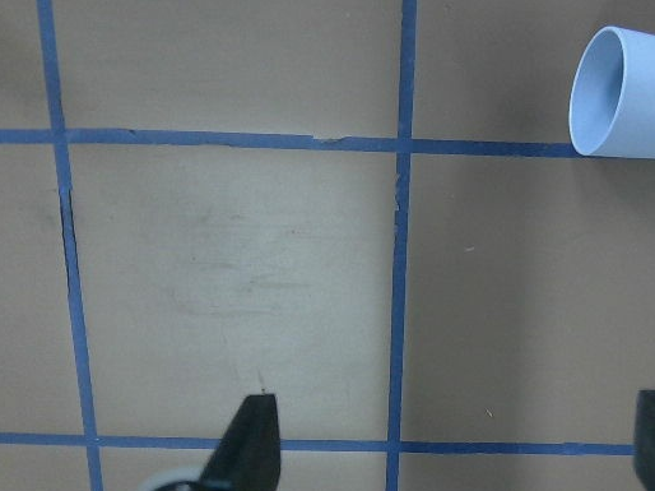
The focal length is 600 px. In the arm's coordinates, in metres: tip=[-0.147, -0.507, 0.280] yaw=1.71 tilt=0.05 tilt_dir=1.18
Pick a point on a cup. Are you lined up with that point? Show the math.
Cup: pixel (653, 97)
Where the gripper would land: (422, 227)
Offset right in the image ~ 0.129 m
Offset up in the image ~ 0.085 m
Image right, in the arm's axes = (cos(yaw), sin(yaw)) = (cos(1.71), sin(1.71)) = (-0.139, 0.990)
Image up, in the arm's axes = (-sin(yaw), cos(yaw)) = (-0.990, -0.139)
Move = offset right * image right + offset up * image up = 0.129 * (-0.139, 0.990) + 0.085 * (-0.990, -0.139) = (-0.102, 0.116) m
Target = tip + move = (-0.147, -0.507) + (-0.102, 0.116) = (-0.249, -0.391) m
Length of the move = sqrt((-0.102)**2 + 0.116**2) = 0.154 m
Lined up (within 0.02 m)? 0.154 >= 0.02, so no
